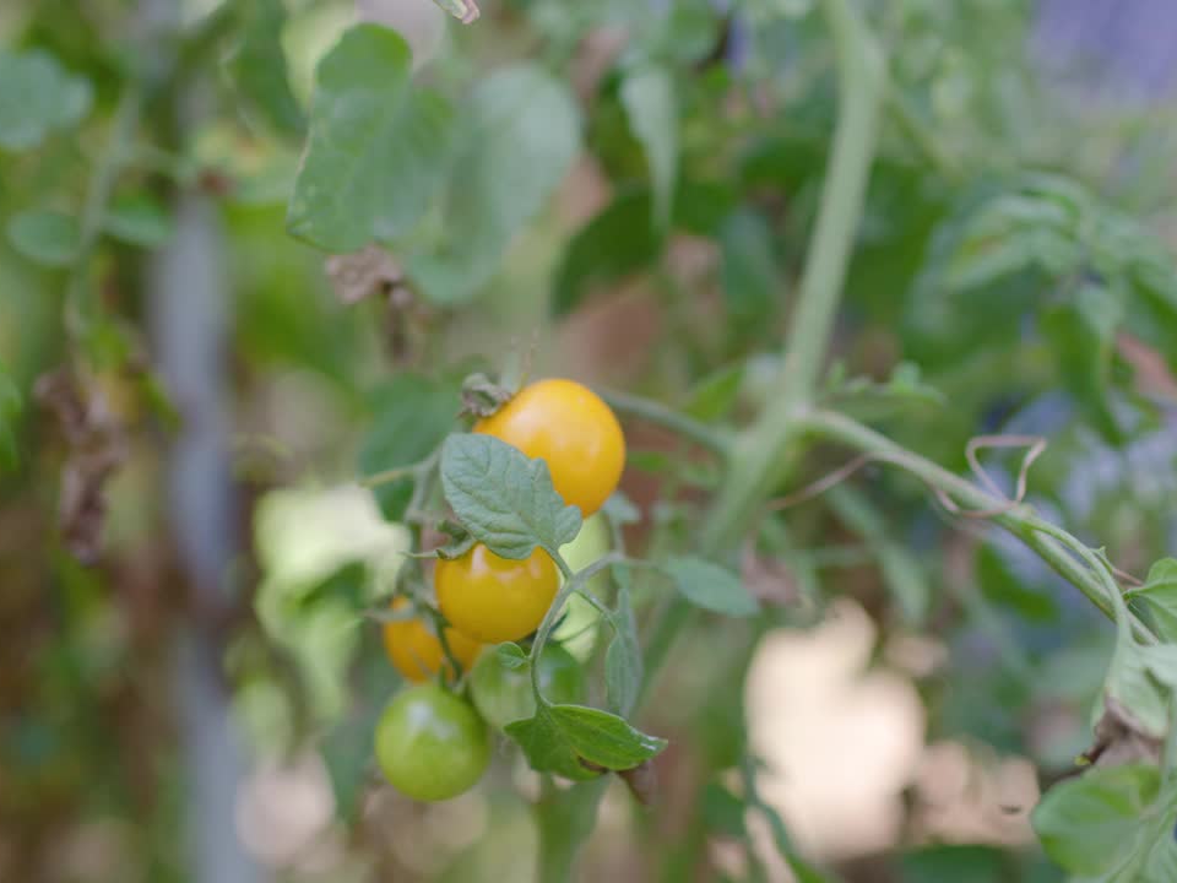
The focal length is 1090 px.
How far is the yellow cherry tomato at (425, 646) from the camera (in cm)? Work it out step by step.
Edge pixels: (389, 605), (476, 659)
True size ~ 3.0 cm
Size in pixels = sqrt((476 - 389)**2 + (659 - 605)**2) = 102 px
Depth = focal length * true size / size in pixels = 1090 * 3.0 / 102 = 32.1 cm
